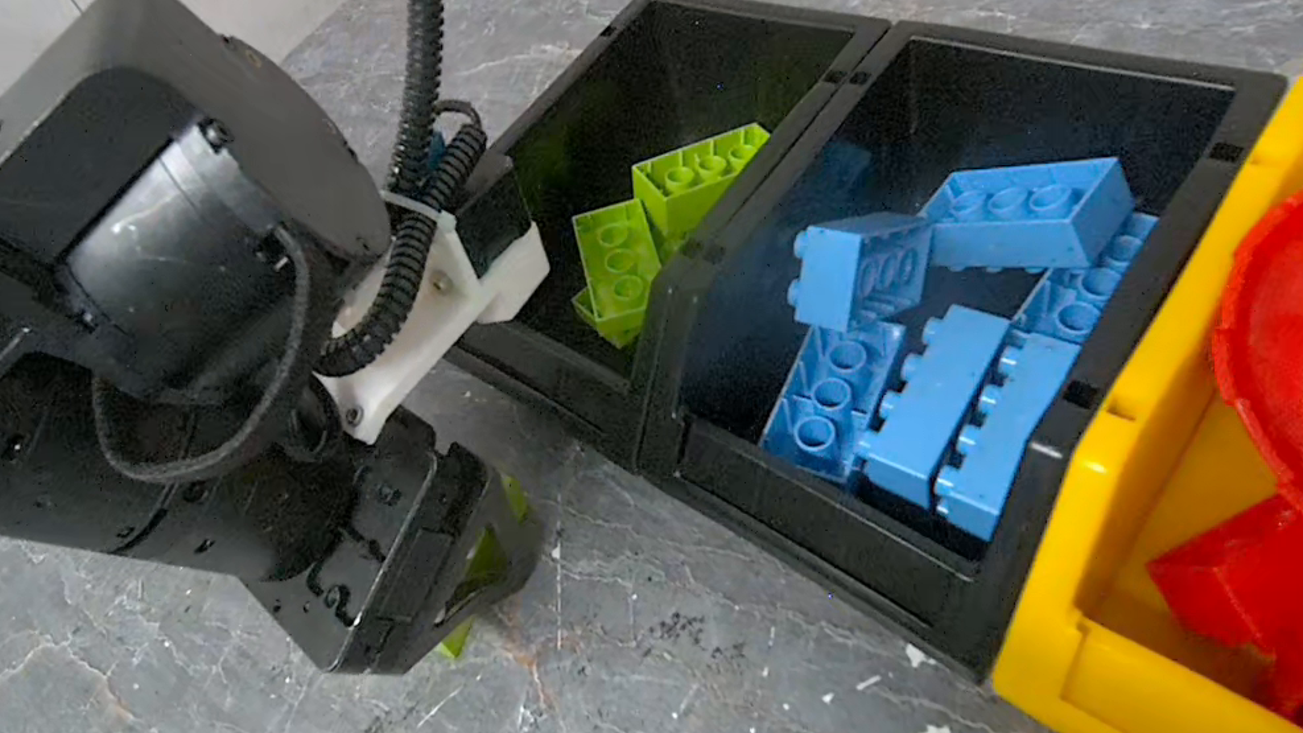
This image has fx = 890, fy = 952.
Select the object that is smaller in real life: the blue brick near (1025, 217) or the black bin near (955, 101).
blue brick
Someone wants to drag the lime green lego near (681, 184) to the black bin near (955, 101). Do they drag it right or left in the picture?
right
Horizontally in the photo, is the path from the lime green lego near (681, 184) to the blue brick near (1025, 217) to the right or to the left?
right
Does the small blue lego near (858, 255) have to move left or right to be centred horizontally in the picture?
left
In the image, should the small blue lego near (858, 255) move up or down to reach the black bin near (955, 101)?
up
